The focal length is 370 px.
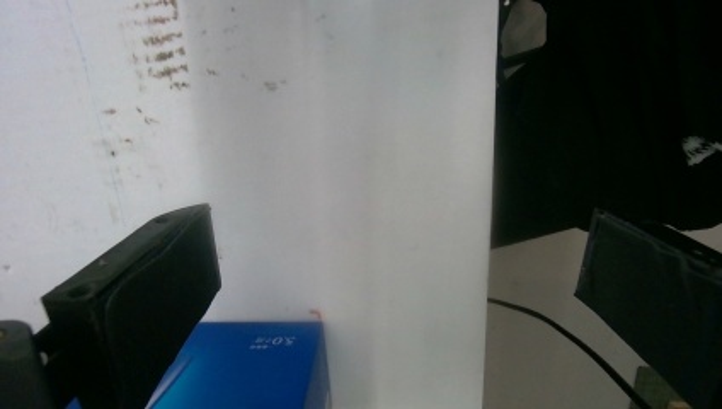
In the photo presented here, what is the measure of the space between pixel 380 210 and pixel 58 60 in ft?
0.864

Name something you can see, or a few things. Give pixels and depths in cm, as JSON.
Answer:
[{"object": "box", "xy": [247, 365], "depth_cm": 26.5}]

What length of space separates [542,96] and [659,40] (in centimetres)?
10.3

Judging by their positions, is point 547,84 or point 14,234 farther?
point 547,84

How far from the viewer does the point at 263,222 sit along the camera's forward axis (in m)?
0.298

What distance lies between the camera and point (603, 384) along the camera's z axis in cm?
109.4

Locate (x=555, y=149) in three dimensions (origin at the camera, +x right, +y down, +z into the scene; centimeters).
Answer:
(20.1, -5.8, 38.1)

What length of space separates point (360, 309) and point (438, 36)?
8.74 inches

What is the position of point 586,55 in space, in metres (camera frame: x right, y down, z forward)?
(0.226, -0.150, 0.369)

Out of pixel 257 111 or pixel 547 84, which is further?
pixel 547 84

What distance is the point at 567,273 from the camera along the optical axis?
1.002 meters

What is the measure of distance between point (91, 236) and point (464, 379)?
0.345 meters

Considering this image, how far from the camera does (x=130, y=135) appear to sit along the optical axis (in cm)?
28.3

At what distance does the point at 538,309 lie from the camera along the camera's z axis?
102.8 cm

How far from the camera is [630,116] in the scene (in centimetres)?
35.2

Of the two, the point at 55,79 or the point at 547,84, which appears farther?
the point at 547,84

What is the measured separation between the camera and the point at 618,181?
0.376 meters

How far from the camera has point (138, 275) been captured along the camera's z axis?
0.065 m
